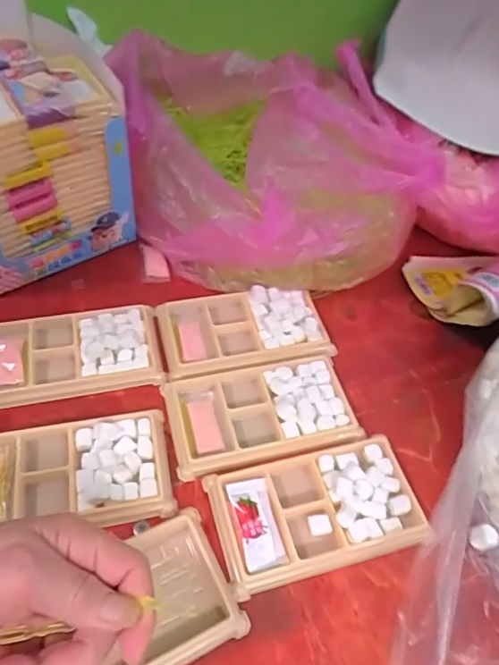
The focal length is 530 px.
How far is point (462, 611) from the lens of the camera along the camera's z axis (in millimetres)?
316

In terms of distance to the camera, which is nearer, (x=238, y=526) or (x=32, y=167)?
(x=238, y=526)

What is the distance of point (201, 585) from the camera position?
32.5 cm

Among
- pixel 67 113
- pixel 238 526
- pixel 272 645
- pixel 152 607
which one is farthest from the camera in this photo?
pixel 67 113

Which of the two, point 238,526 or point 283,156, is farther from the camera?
point 283,156

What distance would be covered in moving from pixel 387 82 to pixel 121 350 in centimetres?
44.1

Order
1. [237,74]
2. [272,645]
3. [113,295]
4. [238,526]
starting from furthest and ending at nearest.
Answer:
[237,74] → [113,295] → [238,526] → [272,645]

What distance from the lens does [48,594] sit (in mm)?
236

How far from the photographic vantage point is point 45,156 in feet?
1.382

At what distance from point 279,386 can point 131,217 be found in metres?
0.217

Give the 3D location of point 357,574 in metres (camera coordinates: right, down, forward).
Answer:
(0.068, 0.154, 0.339)

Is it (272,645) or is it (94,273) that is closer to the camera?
(272,645)

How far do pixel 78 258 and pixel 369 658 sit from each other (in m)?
0.386

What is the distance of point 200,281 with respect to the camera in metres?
0.496

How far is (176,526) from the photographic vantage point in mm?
344

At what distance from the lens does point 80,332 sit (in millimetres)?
433

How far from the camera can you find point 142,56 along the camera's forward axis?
0.507m

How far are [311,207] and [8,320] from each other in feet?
0.855

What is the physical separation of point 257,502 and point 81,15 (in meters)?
0.457

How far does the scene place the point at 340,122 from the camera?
47.1 cm

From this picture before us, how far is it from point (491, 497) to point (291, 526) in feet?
0.438

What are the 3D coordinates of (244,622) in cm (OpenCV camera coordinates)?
(-0.3, 16.9, 31.1)

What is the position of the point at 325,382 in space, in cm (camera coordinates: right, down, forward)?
(6.0, 3.9, 41.8)
